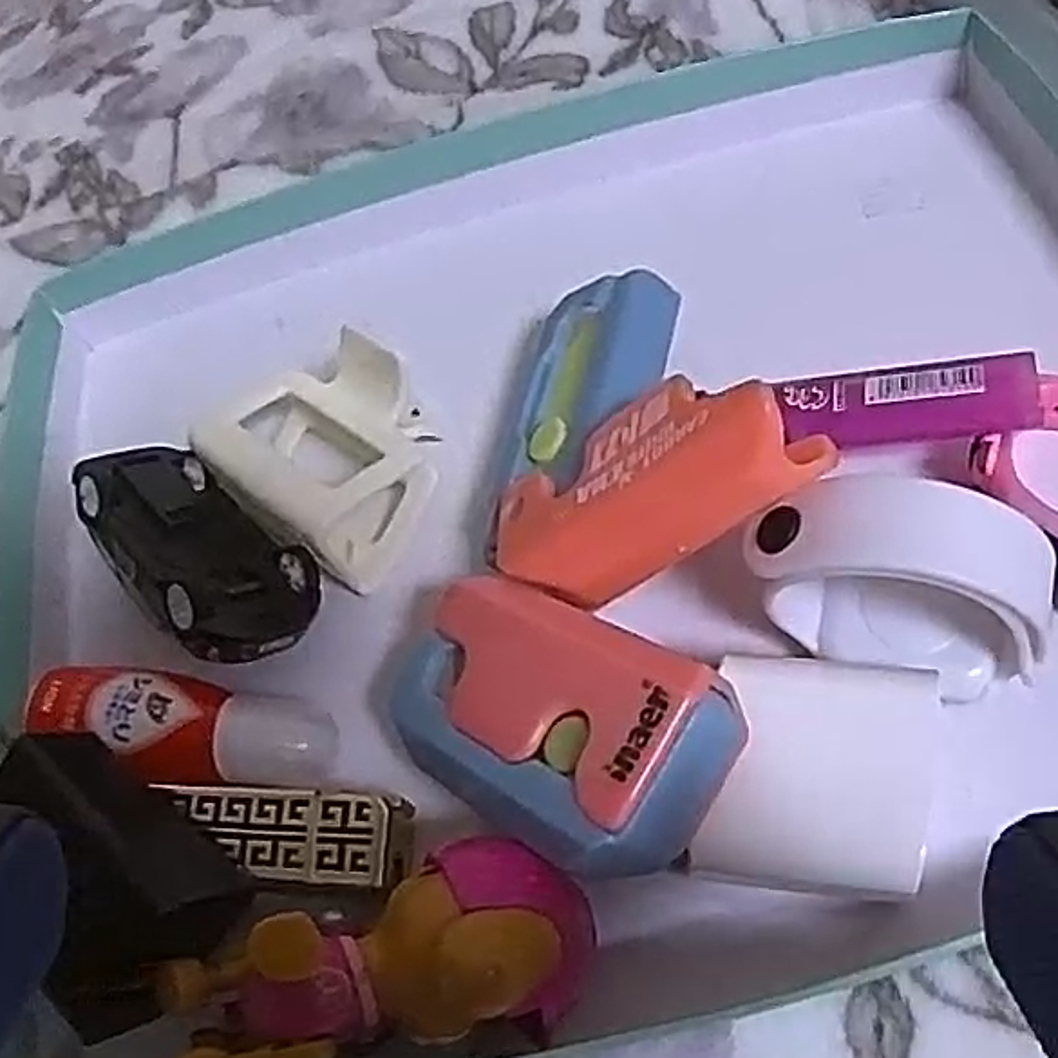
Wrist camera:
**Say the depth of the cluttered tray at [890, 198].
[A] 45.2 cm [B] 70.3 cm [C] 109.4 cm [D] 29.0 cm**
D

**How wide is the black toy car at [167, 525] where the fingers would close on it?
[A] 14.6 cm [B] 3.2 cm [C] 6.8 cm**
B

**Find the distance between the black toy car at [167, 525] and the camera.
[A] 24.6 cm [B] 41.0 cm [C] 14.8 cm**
A

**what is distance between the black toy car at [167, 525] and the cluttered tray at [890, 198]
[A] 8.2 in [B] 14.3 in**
A

